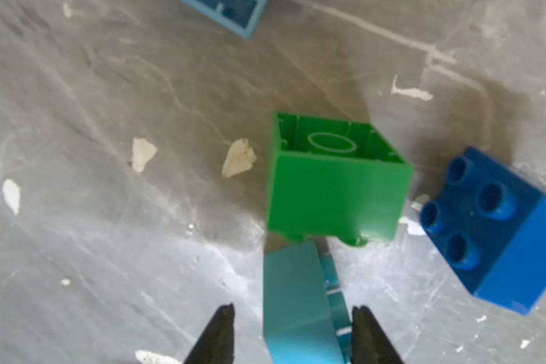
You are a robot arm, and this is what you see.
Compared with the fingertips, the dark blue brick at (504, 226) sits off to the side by 5.6 centimeters to the right.
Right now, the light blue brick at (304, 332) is 1.0 centimeters from the gripper tips.
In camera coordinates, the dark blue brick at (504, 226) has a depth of 8.4 centimeters.
